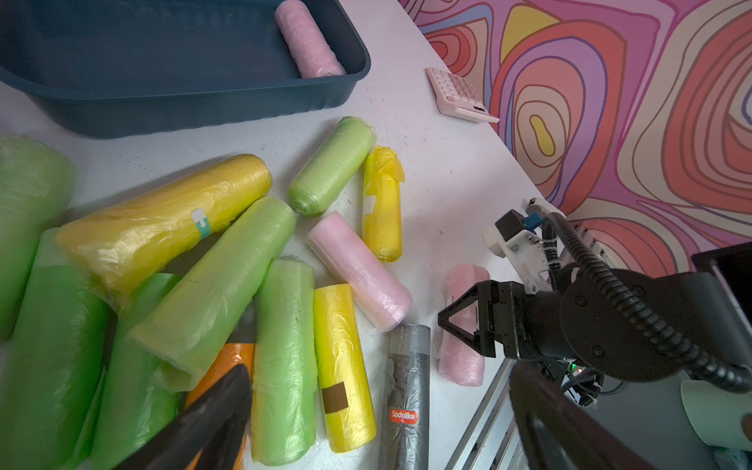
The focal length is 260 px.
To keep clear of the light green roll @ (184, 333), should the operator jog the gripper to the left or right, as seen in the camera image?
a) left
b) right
b
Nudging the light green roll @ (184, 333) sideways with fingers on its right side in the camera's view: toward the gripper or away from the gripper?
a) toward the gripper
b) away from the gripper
b
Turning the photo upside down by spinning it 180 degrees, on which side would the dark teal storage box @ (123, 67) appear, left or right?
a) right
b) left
a
